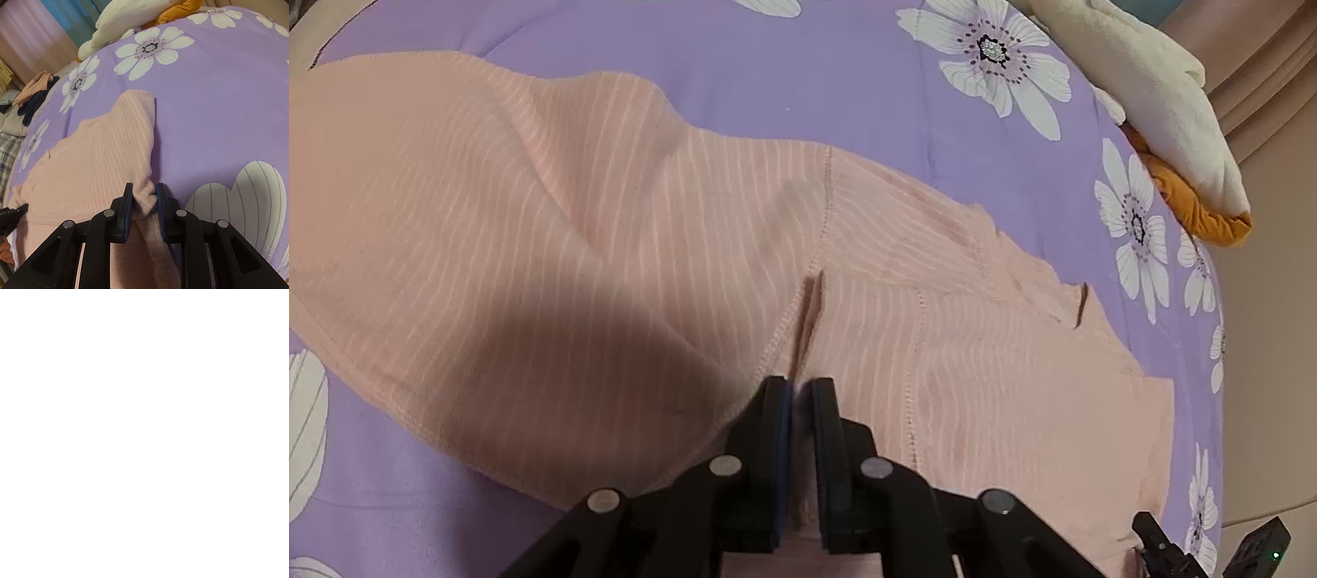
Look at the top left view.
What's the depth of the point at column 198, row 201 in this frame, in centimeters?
9 cm

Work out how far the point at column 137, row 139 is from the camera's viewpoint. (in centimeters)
13 cm

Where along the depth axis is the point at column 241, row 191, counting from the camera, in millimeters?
77 mm

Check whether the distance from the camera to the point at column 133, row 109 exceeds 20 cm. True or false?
False

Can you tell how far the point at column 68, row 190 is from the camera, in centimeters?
16 cm

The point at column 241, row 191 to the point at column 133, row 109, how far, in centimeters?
13 cm

